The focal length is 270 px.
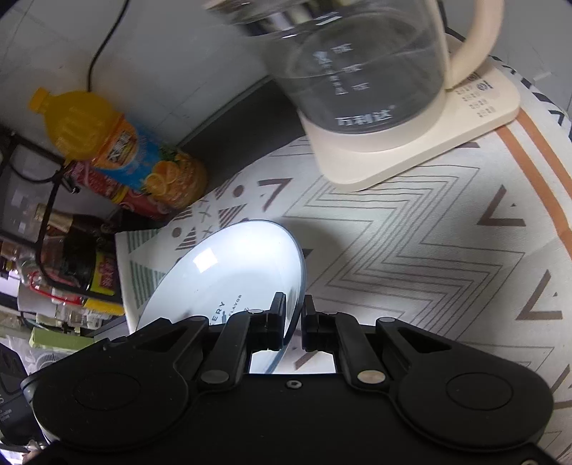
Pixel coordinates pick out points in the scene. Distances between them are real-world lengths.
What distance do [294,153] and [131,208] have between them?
258 millimetres

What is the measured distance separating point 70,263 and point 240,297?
28.2 centimetres

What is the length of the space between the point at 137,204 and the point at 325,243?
289mm

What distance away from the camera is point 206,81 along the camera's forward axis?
0.287 metres

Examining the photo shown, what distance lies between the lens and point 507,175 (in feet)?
0.544

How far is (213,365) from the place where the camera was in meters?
0.060

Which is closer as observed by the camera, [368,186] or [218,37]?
[368,186]

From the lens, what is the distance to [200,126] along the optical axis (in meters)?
0.342

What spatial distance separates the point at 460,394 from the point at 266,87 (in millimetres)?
353

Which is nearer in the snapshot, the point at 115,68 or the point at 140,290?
the point at 115,68

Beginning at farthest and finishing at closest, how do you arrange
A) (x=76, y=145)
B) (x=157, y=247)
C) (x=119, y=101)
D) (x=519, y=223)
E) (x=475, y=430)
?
1. (x=157, y=247)
2. (x=119, y=101)
3. (x=76, y=145)
4. (x=519, y=223)
5. (x=475, y=430)

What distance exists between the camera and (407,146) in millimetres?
196

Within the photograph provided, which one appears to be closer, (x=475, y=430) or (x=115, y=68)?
(x=475, y=430)

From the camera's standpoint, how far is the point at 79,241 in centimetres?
29.8

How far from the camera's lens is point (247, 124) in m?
0.326

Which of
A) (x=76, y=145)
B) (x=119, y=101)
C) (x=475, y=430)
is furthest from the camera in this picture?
(x=119, y=101)

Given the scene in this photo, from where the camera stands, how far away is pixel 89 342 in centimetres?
43.8

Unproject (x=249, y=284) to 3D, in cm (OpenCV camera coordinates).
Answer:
(-3.2, 3.4, 18.5)

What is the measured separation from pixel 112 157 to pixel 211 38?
17.9cm

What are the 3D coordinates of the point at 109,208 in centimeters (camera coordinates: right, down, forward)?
(-32.4, -4.8, 38.4)

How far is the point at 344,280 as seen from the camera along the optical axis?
214 mm

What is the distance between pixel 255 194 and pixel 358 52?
19.8 centimetres

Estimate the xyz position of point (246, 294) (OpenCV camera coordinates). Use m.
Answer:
(-0.034, 0.041, 0.182)
